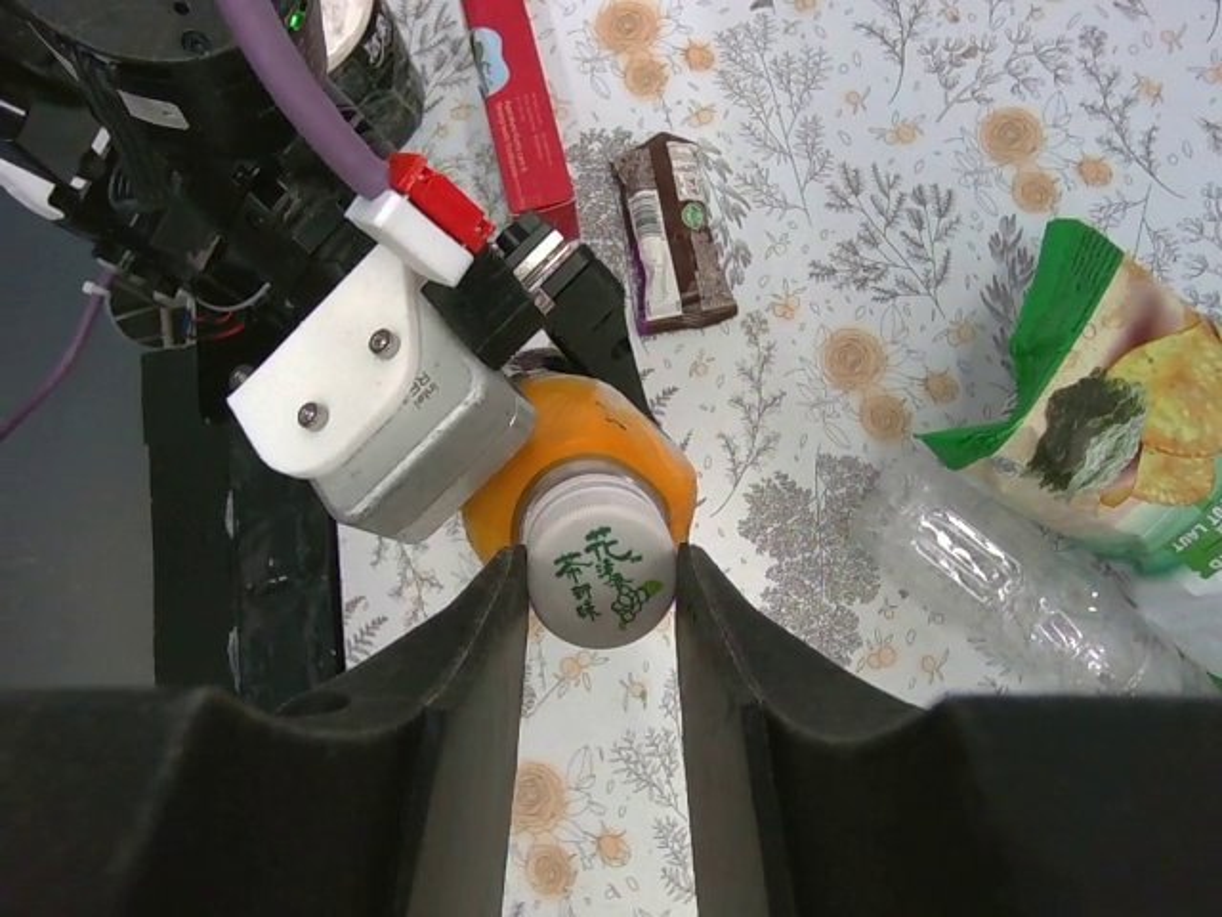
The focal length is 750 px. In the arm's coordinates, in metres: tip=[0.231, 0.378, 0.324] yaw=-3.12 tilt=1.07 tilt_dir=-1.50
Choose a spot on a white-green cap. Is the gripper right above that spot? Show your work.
White-green cap: pixel (596, 535)
Spot straight below the gripper: (604, 563)
Gap right in the image ≈ -0.001 m
Gap up in the image ≈ 0.005 m
Image right, in the arm's axes = (cos(yaw), sin(yaw)) = (cos(-3.12), sin(-3.12)) = (-1.000, -0.022)
Image up, in the arm's axes = (-sin(yaw), cos(yaw)) = (0.022, -1.000)
Move = gap right × image right + gap up × image up = -0.001 × (-1.000, -0.022) + 0.005 × (0.022, -1.000) = (0.001, -0.005) m
New position = tip + move = (0.231, 0.378) + (0.001, -0.005) = (0.232, 0.373) m
Distance to move = √(0.001² + (-0.005)²) = 0.005 m
Lined up (within 0.02 m)? 0.005 < 0.02, so yes
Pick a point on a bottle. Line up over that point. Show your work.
Bottle: pixel (596, 495)
Spot straight below the gripper: (604, 563)
Gap right in the image ≈ -0.001 m
Gap up in the image ≈ 0.013 m
Image right, in the arm's axes = (cos(yaw), sin(yaw)) = (cos(-3.12), sin(-3.12)) = (-1.000, -0.022)
Image up, in the arm's axes = (-sin(yaw), cos(yaw)) = (0.022, -1.000)
Move = gap right × image right + gap up × image up = -0.001 × (-1.000, -0.022) + 0.013 × (0.022, -1.000) = (0.001, -0.013) m
New position = tip + move = (0.231, 0.378) + (0.001, -0.013) = (0.232, 0.365) m
Distance to move = √(0.001² + (-0.013)²) = 0.013 m
Lined up before the move (within 0.02 m)? 0.013 < 0.02, so yes
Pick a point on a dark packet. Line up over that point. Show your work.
Dark packet: pixel (680, 277)
Spot straight below the gripper: (604, 563)
Gap right in the image ≈ 0.017 m
Gap up in the image ≈ 0.195 m
Image right, in the arm's axes = (cos(yaw), sin(yaw)) = (cos(-3.12), sin(-3.12)) = (-1.000, -0.022)
Image up, in the arm's axes = (-sin(yaw), cos(yaw)) = (0.022, -1.000)
Move = gap right × image right + gap up × image up = 0.017 × (-1.000, -0.022) + 0.195 × (0.022, -1.000) = (-0.013, -0.195) m
New position = tip + move = (0.231, 0.378) + (-0.013, -0.195) = (0.218, 0.183) m
Distance to move = √((-0.013)² + (-0.195)²) = 0.195 m
Lined up before the move (within 0.02 m)? 0.195 ≥ 0.02, so no
